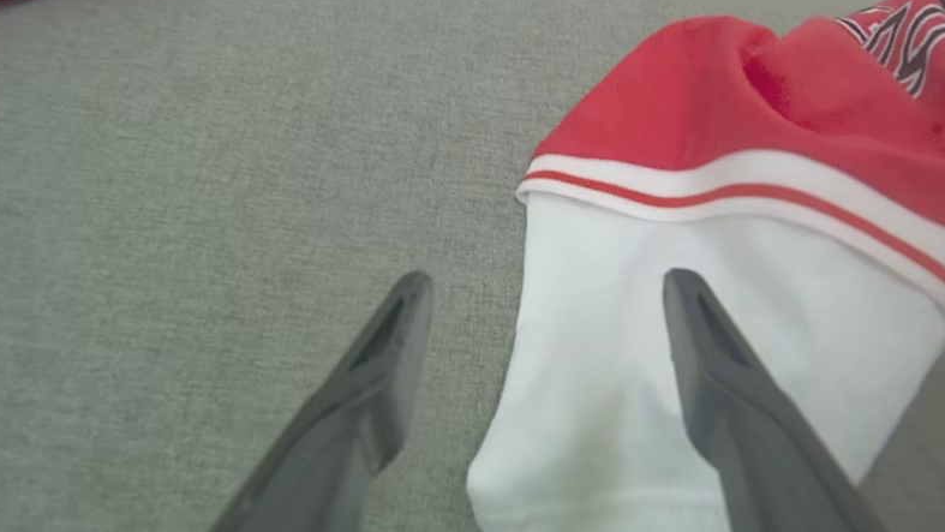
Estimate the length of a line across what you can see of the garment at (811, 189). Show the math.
Physical span ≈ 12.5 cm
Edge pixels: (727, 18), (913, 396)
Span in the image = √((913 - 727)² + (396 - 18)²) = 421 px
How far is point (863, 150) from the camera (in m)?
0.15
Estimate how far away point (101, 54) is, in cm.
20.5
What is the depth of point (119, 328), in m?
0.15
